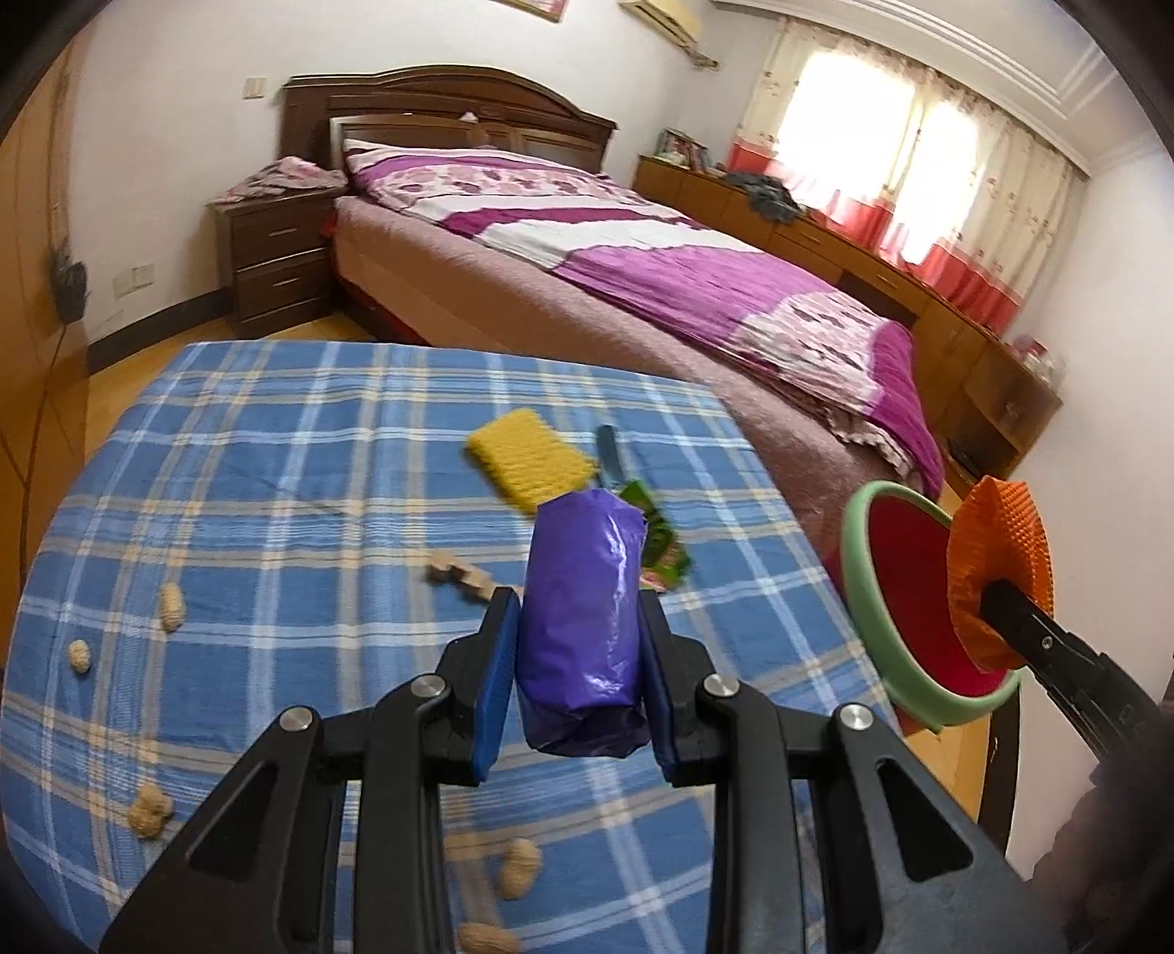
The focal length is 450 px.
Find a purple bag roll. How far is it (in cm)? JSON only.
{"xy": [577, 671], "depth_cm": 9.3}
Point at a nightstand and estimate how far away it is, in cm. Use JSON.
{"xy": [275, 256], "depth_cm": 114.2}
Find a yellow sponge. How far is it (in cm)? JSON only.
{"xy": [523, 455], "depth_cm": 29.7}
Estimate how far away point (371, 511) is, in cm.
24.7
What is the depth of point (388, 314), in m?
1.273
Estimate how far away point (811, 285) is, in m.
1.566
